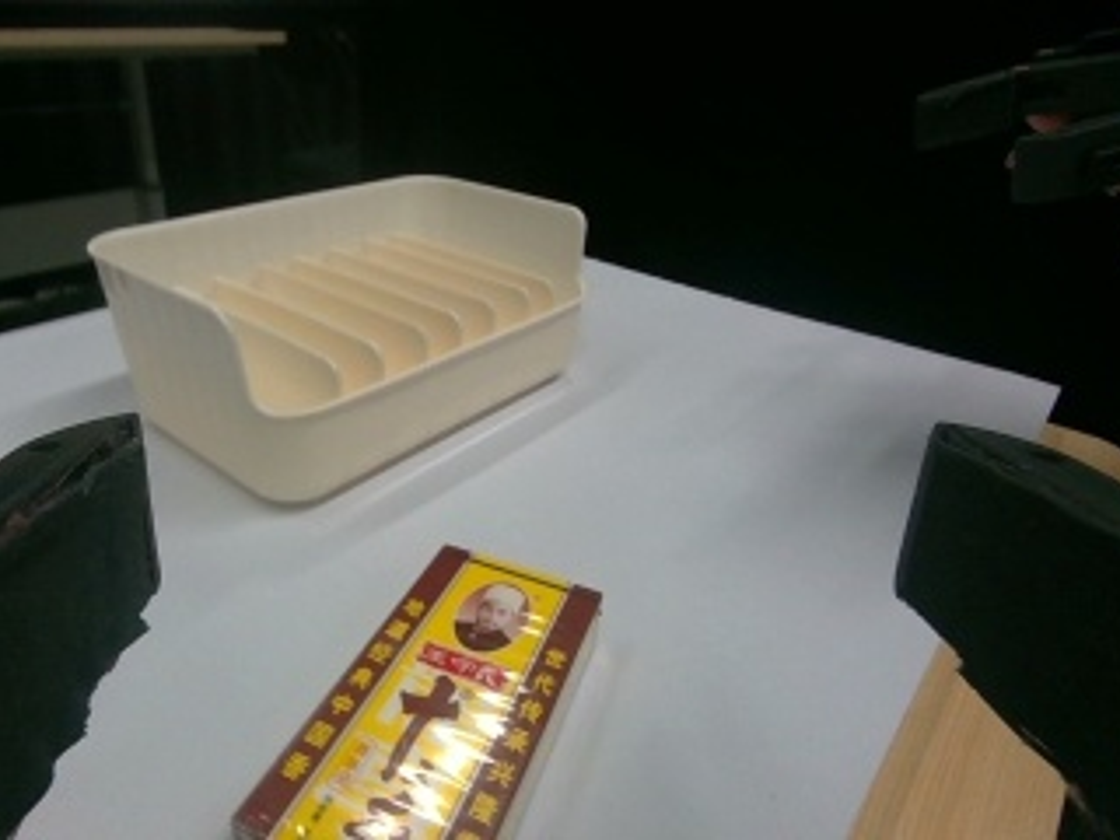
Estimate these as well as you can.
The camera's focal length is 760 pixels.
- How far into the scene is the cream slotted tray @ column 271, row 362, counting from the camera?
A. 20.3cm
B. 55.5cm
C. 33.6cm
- C
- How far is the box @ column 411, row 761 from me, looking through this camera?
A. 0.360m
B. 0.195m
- B
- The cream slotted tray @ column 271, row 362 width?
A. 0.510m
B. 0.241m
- B
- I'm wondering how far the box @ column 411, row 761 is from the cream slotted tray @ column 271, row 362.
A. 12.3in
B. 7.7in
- B
